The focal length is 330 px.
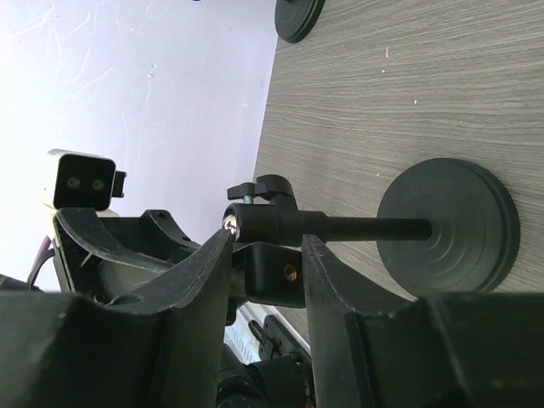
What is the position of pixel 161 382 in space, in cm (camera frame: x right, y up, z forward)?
(-2.2, -3.5, 6.3)

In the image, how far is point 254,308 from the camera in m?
0.526

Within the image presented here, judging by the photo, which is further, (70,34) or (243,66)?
(243,66)

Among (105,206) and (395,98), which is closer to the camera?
(105,206)

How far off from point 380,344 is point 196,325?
0.160ft

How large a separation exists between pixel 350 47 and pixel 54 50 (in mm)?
401

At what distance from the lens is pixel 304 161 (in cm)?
43.5

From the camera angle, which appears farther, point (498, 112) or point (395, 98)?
point (395, 98)

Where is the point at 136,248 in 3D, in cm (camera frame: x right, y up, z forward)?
(-9.7, -3.2, 23.5)

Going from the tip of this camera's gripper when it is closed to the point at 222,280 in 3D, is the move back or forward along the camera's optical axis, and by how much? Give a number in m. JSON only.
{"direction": "back", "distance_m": 0.031}

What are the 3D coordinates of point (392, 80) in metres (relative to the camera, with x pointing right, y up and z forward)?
(0.114, 0.118, 0.316)

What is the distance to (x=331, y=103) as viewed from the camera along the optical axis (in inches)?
15.55

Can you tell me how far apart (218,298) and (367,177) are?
0.852 feet

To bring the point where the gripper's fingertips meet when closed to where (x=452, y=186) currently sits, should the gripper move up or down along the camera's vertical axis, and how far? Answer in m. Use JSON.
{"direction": "up", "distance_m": 0.030}

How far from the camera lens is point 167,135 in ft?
1.820

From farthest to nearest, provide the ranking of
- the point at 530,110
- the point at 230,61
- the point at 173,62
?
the point at 230,61
the point at 173,62
the point at 530,110

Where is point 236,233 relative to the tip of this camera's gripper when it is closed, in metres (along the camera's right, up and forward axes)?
(-0.016, 0.003, 0.022)

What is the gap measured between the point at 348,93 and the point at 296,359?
317 mm

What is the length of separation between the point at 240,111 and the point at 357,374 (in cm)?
57.7

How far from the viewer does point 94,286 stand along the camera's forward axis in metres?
0.195

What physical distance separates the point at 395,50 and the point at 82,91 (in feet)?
1.417

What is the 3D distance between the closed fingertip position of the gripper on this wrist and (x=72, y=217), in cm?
13.1

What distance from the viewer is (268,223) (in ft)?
0.568

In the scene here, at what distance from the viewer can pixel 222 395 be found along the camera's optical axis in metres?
0.307

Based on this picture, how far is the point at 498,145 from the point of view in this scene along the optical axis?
22.9 cm

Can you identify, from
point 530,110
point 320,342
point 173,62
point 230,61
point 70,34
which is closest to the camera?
point 320,342

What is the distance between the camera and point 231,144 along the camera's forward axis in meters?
0.608
